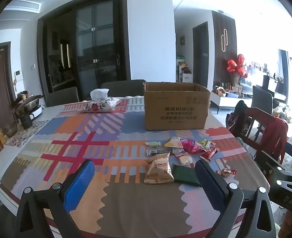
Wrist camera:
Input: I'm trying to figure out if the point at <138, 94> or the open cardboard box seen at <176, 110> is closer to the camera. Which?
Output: That would be the open cardboard box seen at <176, 110>.
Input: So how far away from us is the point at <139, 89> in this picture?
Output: Around 88.2 cm.
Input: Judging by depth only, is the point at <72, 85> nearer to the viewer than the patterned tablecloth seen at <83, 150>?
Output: No.
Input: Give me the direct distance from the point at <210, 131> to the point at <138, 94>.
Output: Around 60.1 cm, point to point.
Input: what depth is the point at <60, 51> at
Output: Roughly 211.5 cm from the viewpoint.
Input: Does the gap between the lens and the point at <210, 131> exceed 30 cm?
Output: Yes.
